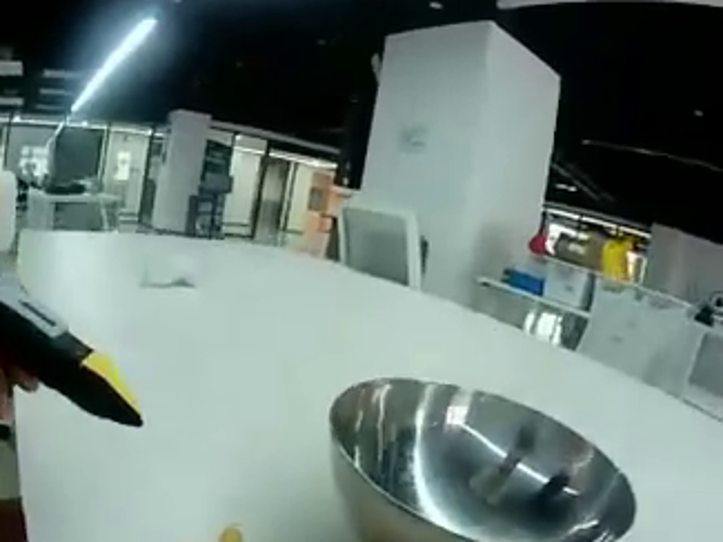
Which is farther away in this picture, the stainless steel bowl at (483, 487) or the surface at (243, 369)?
The surface at (243, 369) sits farther back.
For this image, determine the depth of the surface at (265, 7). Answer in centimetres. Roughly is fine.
It's about 358 centimetres away.
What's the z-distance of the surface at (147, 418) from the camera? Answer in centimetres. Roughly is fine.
36 centimetres.
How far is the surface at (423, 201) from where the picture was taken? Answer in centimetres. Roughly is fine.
329 centimetres or so.
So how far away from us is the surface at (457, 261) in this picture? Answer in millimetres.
3066 millimetres.
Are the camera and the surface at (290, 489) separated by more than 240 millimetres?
Yes.
